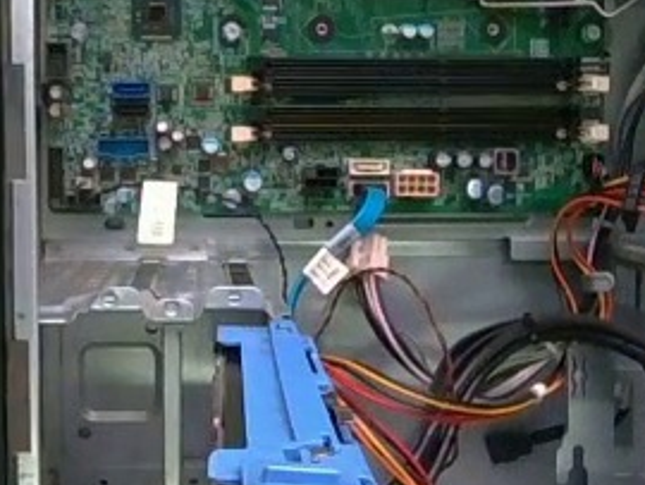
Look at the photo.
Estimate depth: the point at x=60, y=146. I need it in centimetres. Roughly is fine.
39 centimetres

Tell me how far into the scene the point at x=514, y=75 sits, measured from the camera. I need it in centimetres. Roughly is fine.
41 centimetres

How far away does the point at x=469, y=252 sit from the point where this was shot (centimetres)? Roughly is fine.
43 centimetres

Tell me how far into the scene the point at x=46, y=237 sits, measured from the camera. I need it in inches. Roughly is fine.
16 inches

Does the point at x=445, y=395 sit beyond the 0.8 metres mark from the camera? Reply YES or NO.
NO

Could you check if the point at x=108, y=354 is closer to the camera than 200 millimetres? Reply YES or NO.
NO

